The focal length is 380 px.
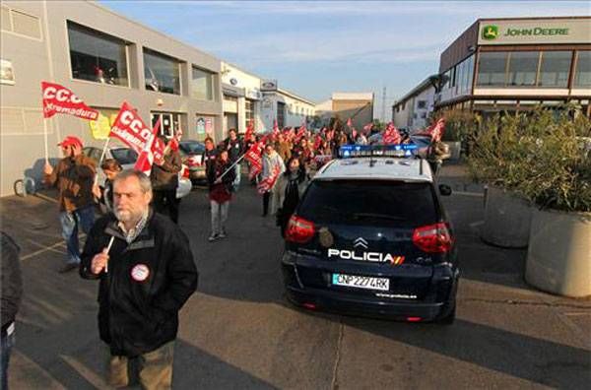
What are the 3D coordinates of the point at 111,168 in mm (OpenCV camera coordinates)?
(-2471, -351, 5117)

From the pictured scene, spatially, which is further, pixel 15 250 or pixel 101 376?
pixel 101 376

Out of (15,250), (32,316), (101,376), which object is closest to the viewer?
(15,250)

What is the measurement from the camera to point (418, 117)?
54094 millimetres

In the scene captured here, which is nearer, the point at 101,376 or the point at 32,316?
the point at 101,376

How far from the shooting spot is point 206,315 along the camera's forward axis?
13.5 ft

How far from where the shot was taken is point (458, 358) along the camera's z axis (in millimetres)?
3332

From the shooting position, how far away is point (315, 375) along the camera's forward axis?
3.11 metres

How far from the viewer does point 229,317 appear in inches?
161

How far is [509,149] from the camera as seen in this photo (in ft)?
18.9

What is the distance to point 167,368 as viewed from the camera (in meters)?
2.33

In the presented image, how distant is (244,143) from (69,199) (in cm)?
859

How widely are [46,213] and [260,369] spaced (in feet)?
26.5

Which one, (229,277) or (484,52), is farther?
(484,52)

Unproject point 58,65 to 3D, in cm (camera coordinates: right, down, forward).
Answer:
(-783, -428, 1257)

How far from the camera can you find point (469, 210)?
9.05 meters

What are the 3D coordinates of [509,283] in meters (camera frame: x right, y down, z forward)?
(2.77, 1.14, 4.92)

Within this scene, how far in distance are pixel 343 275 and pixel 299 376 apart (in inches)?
36.8

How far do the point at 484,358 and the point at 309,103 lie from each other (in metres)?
77.0

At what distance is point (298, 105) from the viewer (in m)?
63.5

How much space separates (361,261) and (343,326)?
0.86 m

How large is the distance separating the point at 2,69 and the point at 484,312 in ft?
42.4

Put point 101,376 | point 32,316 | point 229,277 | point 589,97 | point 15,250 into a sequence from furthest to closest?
point 589,97
point 229,277
point 32,316
point 101,376
point 15,250
